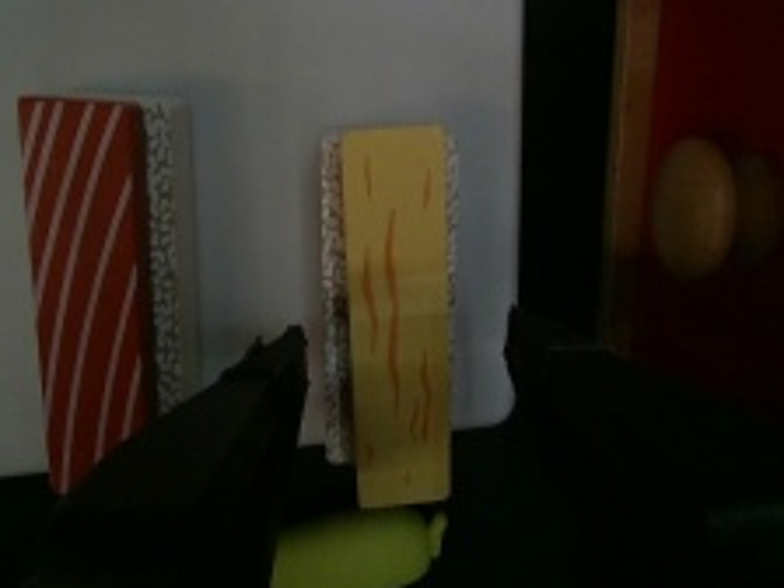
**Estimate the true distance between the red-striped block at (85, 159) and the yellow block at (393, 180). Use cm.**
7.4

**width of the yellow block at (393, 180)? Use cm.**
2.6

